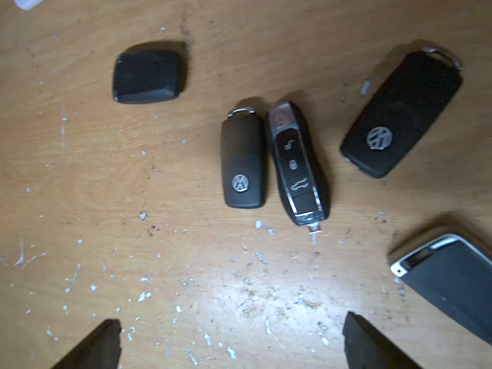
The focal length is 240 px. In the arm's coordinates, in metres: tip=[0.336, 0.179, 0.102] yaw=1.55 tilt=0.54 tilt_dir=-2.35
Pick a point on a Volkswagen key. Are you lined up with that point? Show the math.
Volkswagen key: pixel (242, 161)
Going straight down, the gripper lands at: (277, 252)
Error right in the image ≈ -0.023 m
Error up in the image ≈ 0.065 m
Image right, in the arm's axes = (cos(yaw), sin(yaw)) = (cos(1.55), sin(1.55)) = (0.021, 1.000)
Image up, in the arm's axes = (-sin(yaw), cos(yaw)) = (-1.000, 0.021)
Move = error right * image right + error up * image up = -0.023 * (0.021, 1.000) + 0.065 * (-1.000, 0.021) = (-0.065, -0.022) m
Goal = tip + move = (0.336, 0.179) + (-0.065, -0.022) = (0.271, 0.157) m
Distance to move = sqrt((-0.065)^2 + (-0.022)^2) = 0.069 m
Lined up (within 0.02 m)? 0.069 >= 0.02, so no
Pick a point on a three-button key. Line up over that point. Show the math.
Three-button key: pixel (298, 164)
Going straight down, the gripper lands at: (277, 252)
Error right in the image ≈ 0.016 m
Error up in the image ≈ 0.063 m
Image right, in the arm's axes = (cos(yaw), sin(yaw)) = (cos(1.55), sin(1.55)) = (0.021, 1.000)
Image up, in the arm's axes = (-sin(yaw), cos(yaw)) = (-1.000, 0.021)
Move = error right * image right + error up * image up = 0.016 * (0.021, 1.000) + 0.063 * (-1.000, 0.021) = (-0.063, 0.017) m
Goal = tip + move = (0.336, 0.179) + (-0.063, 0.017) = (0.273, 0.196) m
Distance to move = sqrt((-0.063)^2 + 0.017^2) = 0.065 m
Lined up before the move (within 0.02 m)? 0.065 >= 0.02, so no
